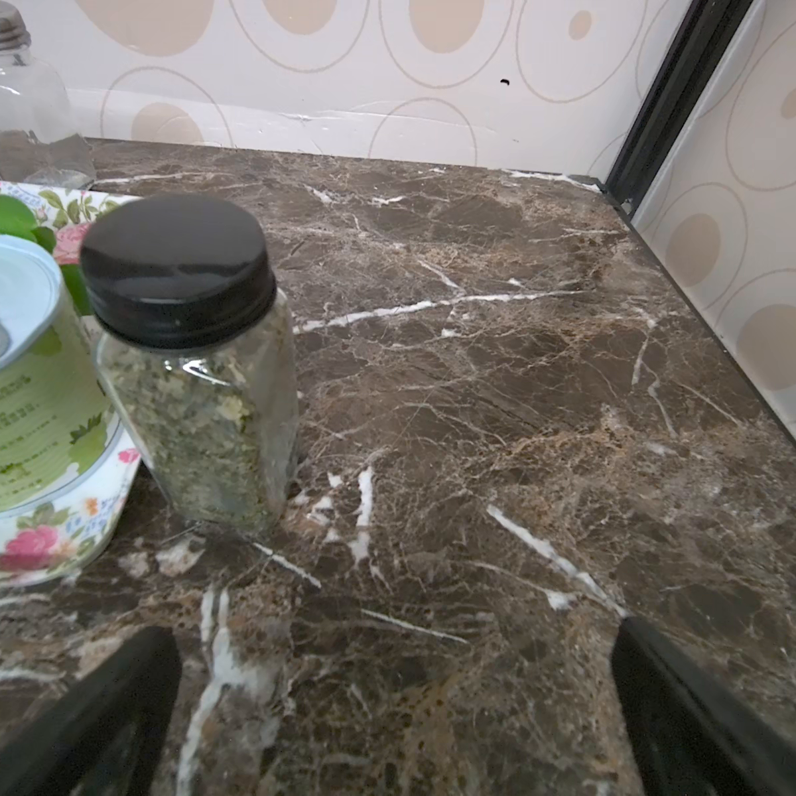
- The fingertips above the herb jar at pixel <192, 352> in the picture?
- no
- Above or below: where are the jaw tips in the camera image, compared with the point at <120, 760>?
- above
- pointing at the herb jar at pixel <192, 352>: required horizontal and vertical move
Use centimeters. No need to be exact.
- left by 5 centimeters / up by 5 centimeters
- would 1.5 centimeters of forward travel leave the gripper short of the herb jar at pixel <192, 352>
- yes
